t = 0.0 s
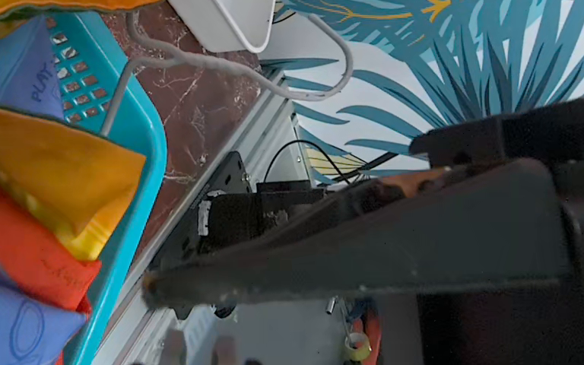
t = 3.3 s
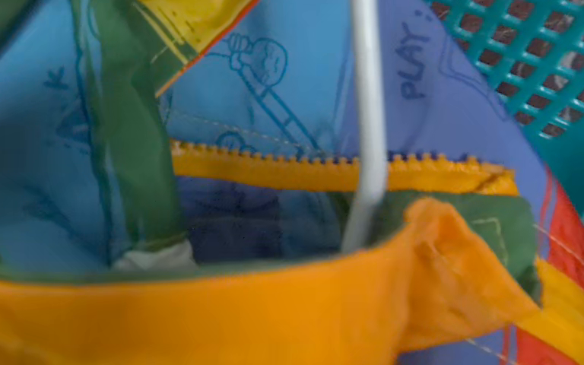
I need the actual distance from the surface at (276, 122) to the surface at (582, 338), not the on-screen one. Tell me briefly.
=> It comes to 3.2 in.
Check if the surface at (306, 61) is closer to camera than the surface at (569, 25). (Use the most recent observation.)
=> Yes.
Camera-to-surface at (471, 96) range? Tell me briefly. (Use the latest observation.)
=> 5.6 in from the camera.
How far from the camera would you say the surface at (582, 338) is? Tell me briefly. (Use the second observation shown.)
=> The camera is 5.3 in from the surface at (582, 338).
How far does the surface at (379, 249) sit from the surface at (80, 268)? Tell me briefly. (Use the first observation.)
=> About 4.4 in.
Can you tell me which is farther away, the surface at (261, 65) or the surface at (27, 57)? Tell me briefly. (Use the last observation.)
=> The surface at (261, 65), I'd say.
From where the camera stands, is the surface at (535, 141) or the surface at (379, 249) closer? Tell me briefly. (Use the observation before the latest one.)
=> I'd say the surface at (379, 249).
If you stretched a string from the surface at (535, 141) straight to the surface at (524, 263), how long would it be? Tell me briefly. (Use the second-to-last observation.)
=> The distance is about 1.4 in.
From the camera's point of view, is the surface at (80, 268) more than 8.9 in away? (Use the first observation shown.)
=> No.
